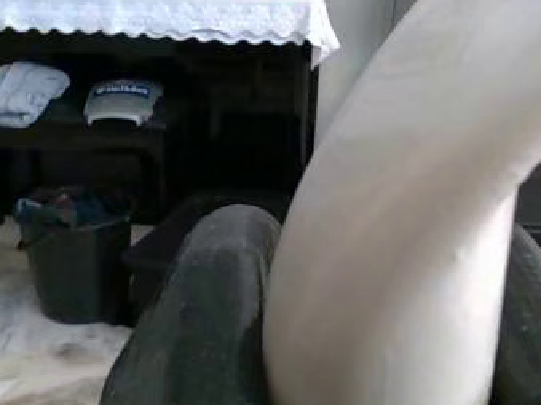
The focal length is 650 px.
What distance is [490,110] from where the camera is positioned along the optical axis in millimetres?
73

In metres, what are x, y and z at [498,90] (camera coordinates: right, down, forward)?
(0.026, -0.013, 0.073)

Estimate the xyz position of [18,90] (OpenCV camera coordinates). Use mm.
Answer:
(-602, -268, 1554)

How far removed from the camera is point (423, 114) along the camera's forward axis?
7.7 centimetres

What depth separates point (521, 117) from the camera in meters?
0.073

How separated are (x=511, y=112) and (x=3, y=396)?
1.358 m

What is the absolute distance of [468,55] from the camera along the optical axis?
0.246 ft

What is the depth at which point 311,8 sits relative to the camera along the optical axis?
149.6 centimetres

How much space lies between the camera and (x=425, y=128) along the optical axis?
76mm

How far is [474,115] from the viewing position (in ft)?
0.243

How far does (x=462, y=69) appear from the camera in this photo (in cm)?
7.5

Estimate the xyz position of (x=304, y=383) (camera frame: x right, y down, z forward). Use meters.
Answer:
(0.003, 0.018, 0.062)

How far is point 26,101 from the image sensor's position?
1.539 metres
